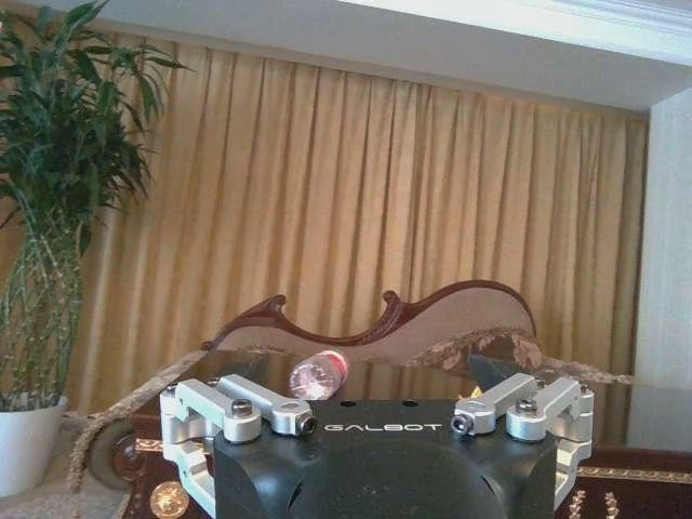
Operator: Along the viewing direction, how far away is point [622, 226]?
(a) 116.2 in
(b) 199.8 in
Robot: a
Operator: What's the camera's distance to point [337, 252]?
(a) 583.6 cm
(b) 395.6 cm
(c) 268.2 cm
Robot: c
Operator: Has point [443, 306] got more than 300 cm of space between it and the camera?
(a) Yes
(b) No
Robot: b
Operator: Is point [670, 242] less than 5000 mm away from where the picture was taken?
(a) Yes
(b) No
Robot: a
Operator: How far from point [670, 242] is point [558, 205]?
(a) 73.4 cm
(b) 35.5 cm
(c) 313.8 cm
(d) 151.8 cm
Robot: a
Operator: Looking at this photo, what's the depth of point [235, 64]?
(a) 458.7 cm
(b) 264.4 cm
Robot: b
